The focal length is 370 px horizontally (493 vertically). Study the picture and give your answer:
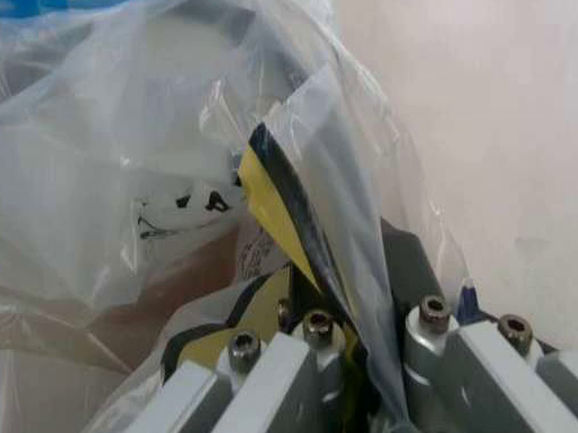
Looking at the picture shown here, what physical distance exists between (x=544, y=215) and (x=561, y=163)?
0.050m

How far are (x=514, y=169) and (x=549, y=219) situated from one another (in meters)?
0.062

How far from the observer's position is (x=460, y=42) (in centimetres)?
34.7

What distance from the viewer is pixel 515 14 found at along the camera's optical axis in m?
0.318

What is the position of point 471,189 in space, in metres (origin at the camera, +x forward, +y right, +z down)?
(0.409, 0.210, -0.023)

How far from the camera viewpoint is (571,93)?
324 mm

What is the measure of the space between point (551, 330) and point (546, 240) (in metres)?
0.112

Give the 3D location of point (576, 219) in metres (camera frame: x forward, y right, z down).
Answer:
(0.372, 0.308, 0.003)

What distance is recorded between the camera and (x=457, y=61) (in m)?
0.356

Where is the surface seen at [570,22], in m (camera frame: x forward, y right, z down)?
(0.302, 0.243, -0.126)

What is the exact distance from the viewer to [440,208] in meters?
0.435

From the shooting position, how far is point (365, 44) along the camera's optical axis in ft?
1.278

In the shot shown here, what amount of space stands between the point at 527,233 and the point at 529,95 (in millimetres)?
126

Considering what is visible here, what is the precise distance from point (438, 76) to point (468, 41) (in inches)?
1.48

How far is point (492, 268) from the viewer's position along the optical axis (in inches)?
17.42

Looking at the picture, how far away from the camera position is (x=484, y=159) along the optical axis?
0.387m

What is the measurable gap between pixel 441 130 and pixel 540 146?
3.79 inches

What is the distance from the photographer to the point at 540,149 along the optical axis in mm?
358
